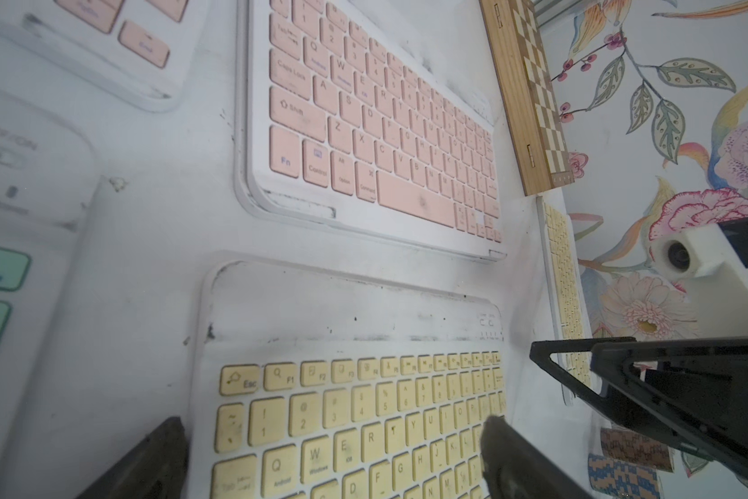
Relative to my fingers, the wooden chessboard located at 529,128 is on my right.
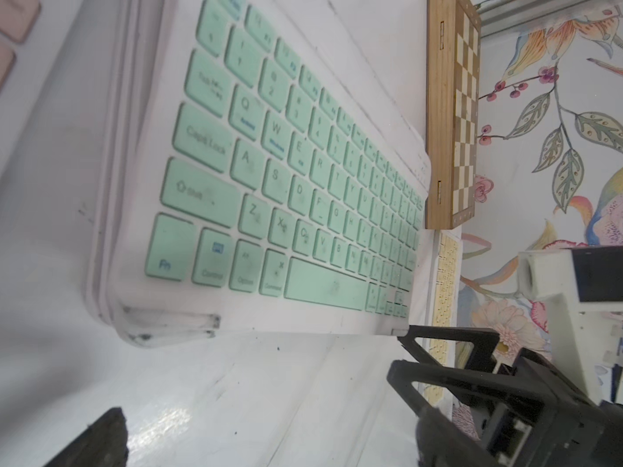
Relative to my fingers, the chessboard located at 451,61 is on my right.
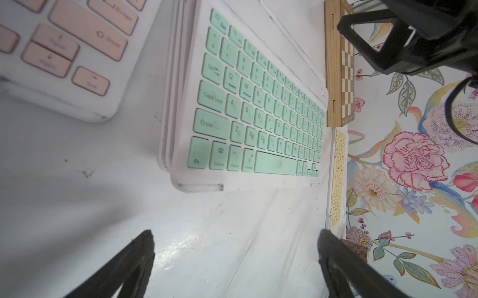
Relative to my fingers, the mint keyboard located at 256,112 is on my right.
